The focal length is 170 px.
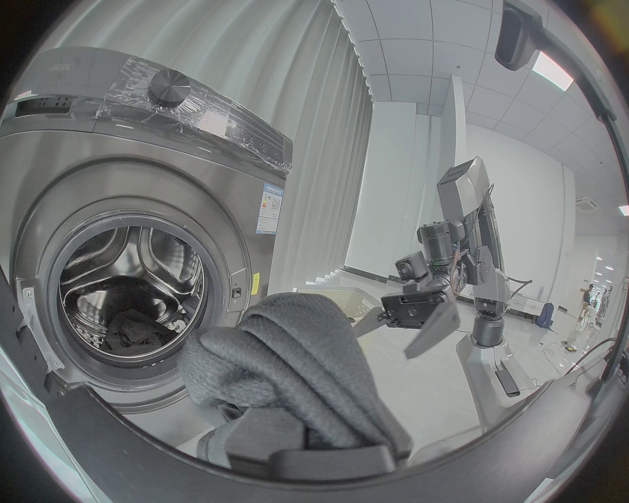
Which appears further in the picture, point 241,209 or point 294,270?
point 294,270

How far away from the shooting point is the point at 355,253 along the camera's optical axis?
2.693 m

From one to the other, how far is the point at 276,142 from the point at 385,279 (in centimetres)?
258.0

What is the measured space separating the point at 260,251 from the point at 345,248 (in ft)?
7.466

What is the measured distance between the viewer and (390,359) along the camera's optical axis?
822 millimetres

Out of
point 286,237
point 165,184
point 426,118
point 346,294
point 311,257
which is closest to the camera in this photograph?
point 165,184

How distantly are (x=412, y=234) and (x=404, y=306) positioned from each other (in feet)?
8.490

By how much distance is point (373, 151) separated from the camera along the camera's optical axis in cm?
238.6

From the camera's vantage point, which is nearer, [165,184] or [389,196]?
[165,184]

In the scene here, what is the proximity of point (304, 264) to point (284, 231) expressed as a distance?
1.500ft

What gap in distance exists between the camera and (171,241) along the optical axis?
45.6 cm

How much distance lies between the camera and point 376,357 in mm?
832

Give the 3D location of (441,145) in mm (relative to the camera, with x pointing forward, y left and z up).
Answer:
(1975, -1958, 1648)

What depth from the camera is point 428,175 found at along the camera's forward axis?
7.173ft

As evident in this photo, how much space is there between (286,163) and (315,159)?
3.287 ft

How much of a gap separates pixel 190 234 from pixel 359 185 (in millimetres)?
2605

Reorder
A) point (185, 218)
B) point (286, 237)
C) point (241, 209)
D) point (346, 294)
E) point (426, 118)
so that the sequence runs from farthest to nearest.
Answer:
point (426, 118) > point (286, 237) > point (346, 294) > point (241, 209) > point (185, 218)

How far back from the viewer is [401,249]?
2462 millimetres

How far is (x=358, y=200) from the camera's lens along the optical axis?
2581mm

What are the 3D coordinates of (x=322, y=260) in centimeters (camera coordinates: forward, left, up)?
(189.4, -9.3, -10.2)

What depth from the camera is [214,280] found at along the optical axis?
298mm

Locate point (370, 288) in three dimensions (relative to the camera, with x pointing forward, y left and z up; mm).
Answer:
(2096, -721, -479)
